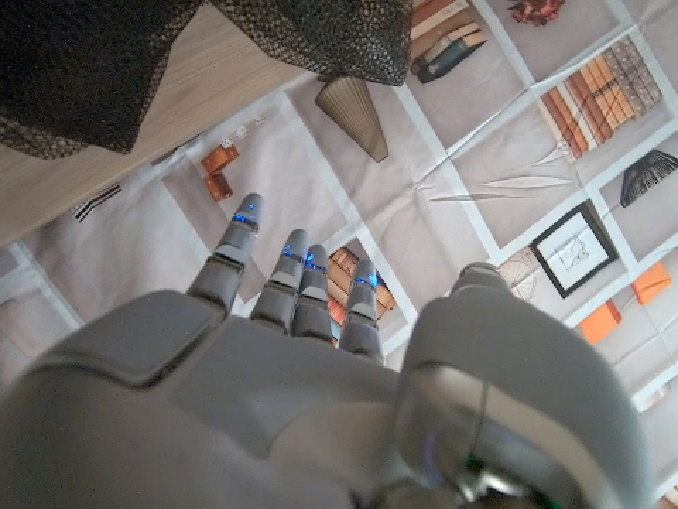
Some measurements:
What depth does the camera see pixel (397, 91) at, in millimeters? ~439 mm.
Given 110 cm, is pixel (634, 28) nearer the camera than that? Yes.
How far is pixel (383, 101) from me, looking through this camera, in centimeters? ~43.7 cm.
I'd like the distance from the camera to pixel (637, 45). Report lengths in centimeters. ~48.9 cm.
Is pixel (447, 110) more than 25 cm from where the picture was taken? Yes.
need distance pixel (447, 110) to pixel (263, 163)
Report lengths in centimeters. ~26.3 cm.
